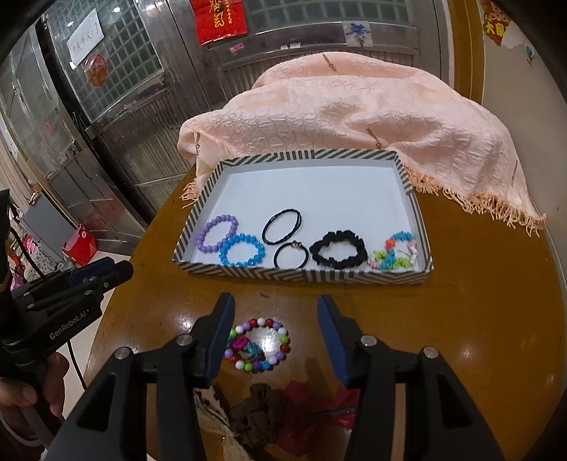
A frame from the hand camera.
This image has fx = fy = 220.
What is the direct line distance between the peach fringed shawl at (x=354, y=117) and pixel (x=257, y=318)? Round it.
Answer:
38 centimetres
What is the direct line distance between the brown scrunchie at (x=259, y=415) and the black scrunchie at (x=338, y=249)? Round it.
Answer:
21 centimetres
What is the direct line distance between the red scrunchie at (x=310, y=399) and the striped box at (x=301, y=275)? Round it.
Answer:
14 centimetres
